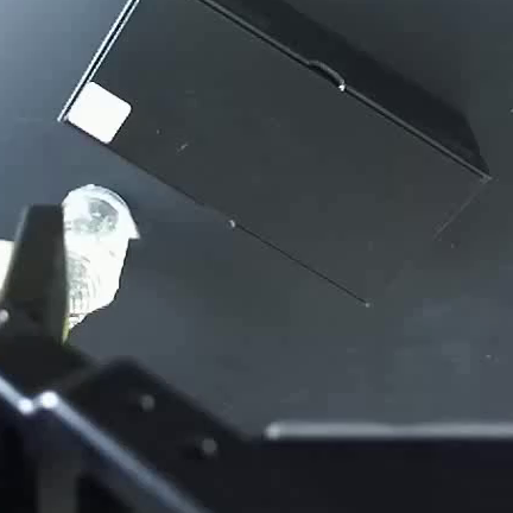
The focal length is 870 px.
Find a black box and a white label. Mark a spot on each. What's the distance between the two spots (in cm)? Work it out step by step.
Black box: pixel (229, 96), depth ≈ 44.2 cm
White label: pixel (97, 111), depth ≈ 45.8 cm
Difference across the image ≈ 6.8 cm
Depth difference = 45.8 − 44.2 = 1.6 cm
Straight-line distance = √(difference across the image² + depth difference²) = √(6.8² + 1.6²) = 7.0 cm
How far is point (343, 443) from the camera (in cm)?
9.3
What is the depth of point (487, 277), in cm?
54.9
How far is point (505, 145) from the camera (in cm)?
51.0
